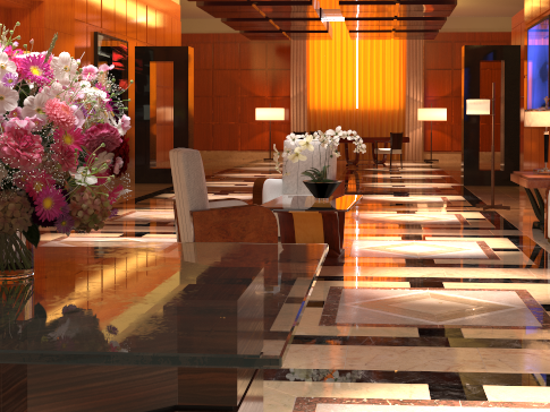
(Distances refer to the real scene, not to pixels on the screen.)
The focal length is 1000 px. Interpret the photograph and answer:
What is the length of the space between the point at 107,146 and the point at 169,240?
719 centimetres

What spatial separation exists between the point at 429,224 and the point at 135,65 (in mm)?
8651

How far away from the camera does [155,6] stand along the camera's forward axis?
20.6m

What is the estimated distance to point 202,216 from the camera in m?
6.46

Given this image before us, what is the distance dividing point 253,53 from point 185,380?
27.6 m

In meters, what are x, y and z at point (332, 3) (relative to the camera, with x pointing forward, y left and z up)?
(25.54, -1.49, 5.20)

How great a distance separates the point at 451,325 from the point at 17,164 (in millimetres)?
3771

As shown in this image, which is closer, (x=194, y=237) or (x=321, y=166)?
(x=194, y=237)

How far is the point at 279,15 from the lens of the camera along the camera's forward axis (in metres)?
20.1

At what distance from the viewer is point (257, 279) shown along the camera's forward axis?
2608mm

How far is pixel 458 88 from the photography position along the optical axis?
2894cm

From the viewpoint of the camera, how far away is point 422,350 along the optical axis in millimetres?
5083

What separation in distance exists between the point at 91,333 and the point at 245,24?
20498mm

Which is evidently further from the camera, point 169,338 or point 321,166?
point 321,166

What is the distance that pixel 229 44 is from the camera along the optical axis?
29.5m

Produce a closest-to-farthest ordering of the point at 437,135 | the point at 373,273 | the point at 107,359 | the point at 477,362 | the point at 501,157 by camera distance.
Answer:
1. the point at 107,359
2. the point at 477,362
3. the point at 373,273
4. the point at 501,157
5. the point at 437,135

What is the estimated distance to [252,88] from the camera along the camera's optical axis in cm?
2957

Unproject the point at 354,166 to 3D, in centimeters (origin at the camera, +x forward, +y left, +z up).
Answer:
(2501, -198, 98)

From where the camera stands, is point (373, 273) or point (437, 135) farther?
point (437, 135)

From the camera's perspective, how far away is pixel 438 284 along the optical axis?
709 centimetres

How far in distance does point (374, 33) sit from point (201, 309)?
73.8 ft

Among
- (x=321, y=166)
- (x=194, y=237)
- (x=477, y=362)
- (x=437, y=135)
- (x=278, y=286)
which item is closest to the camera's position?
(x=278, y=286)

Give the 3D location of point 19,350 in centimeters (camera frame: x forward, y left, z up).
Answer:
(182, 45, -25)
